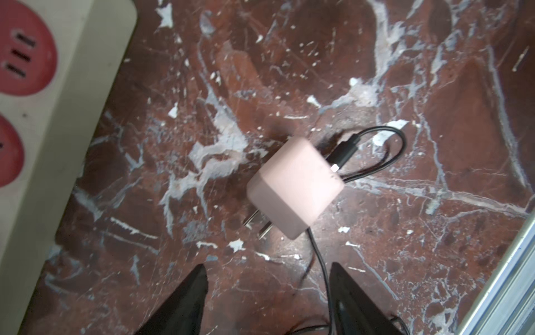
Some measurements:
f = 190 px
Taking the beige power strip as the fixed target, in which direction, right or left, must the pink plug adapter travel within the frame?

left

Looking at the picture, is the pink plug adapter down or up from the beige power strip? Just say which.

down

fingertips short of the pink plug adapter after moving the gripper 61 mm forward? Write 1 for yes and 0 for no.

0

